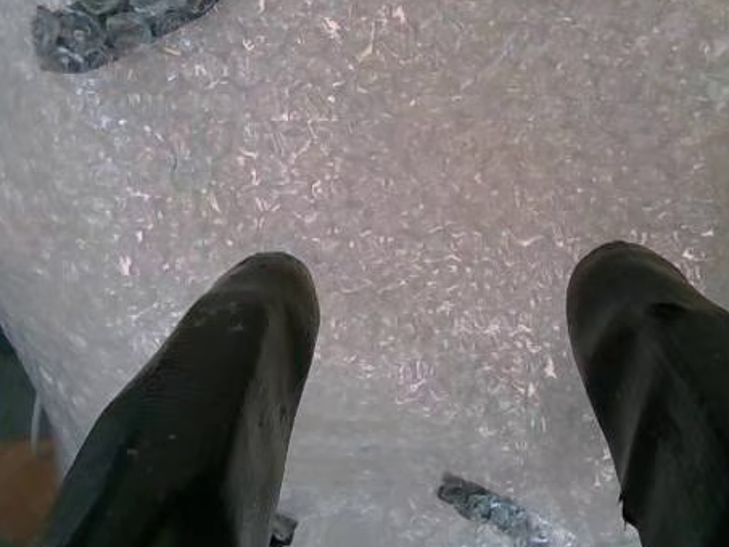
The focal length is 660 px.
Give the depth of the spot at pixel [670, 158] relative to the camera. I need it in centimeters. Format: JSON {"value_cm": 19.0}
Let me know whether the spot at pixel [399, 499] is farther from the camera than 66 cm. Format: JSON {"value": false}
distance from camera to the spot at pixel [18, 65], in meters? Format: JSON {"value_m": 0.193}
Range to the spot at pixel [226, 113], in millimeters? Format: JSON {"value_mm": 189}
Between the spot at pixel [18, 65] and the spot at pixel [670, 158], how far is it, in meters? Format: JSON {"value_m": 0.196}
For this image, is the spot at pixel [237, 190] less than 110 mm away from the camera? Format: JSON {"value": false}
